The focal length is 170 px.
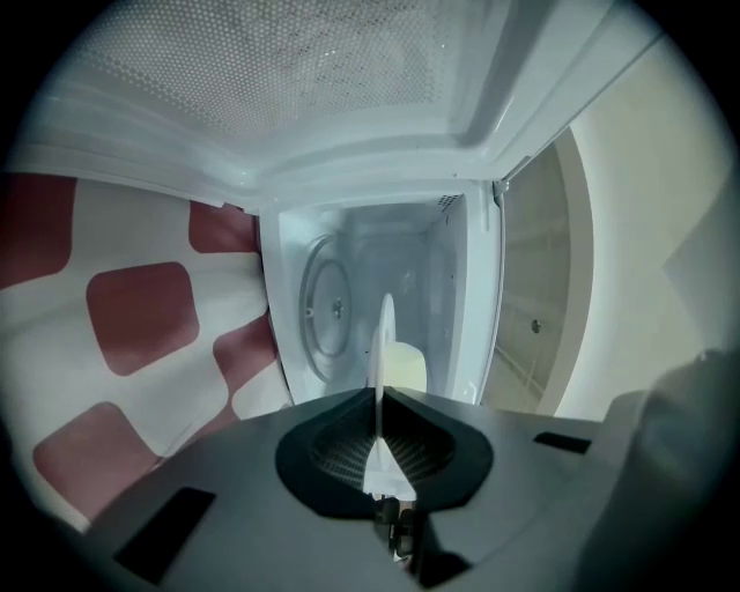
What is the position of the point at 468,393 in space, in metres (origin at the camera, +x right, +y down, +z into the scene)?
(0.109, 0.106, 0.169)

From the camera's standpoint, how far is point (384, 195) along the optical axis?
13.8 cm

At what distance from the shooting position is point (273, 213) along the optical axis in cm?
15.9

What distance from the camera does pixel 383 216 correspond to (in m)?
0.30

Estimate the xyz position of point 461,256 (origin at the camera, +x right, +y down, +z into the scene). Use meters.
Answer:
(0.082, -0.040, 0.147)

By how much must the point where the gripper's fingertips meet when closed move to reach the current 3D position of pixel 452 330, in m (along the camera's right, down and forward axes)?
(0.076, -0.022, 0.062)

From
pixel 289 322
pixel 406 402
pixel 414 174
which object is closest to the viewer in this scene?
pixel 406 402

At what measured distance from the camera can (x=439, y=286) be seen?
1.074 feet

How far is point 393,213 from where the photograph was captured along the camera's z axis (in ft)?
0.92

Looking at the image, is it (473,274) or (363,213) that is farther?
(363,213)

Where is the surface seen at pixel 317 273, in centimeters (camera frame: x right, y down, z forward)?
(-7.6, -3.7, 23.8)

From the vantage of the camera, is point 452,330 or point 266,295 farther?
point 266,295

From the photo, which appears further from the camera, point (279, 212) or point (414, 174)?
point (279, 212)

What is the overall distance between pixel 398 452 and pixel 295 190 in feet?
0.68

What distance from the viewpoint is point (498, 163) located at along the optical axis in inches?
3.33

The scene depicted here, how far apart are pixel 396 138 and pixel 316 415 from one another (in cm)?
15.3

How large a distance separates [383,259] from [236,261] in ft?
0.99

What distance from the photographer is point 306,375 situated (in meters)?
0.21

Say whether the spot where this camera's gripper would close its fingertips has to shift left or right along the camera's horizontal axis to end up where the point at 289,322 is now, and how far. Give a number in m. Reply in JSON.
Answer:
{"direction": "left", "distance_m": 0.101}

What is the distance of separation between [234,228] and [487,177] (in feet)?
0.78

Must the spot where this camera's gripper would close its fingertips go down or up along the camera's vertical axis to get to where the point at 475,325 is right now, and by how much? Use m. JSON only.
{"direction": "up", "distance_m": 0.029}

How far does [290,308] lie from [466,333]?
0.604ft

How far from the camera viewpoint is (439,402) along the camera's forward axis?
0.262ft

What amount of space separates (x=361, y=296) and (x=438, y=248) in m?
0.21

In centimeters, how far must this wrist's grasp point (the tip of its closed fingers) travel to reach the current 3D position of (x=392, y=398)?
1.8

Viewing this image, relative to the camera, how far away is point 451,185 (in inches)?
4.83

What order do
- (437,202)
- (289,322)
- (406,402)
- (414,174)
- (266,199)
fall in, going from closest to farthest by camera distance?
(406,402)
(414,174)
(266,199)
(437,202)
(289,322)
